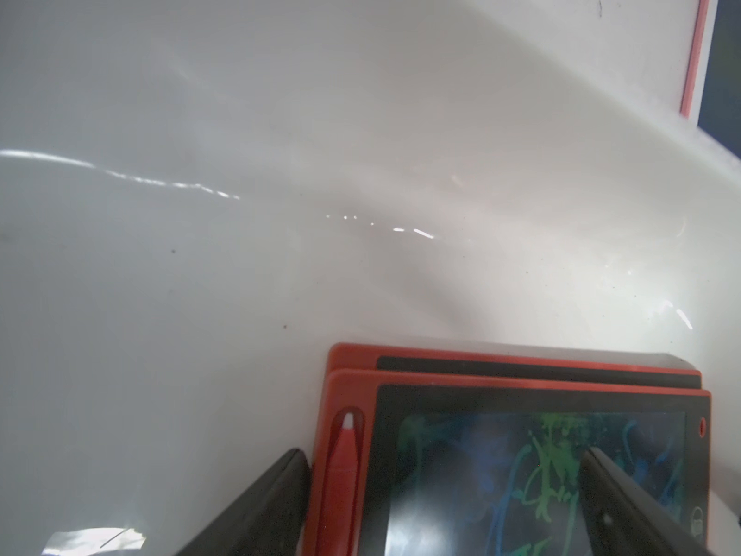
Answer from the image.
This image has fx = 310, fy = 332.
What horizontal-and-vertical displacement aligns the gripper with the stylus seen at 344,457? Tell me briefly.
Shift 2.1 cm to the left and 0.3 cm up.

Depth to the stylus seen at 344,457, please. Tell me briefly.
Maybe 9.3 cm.

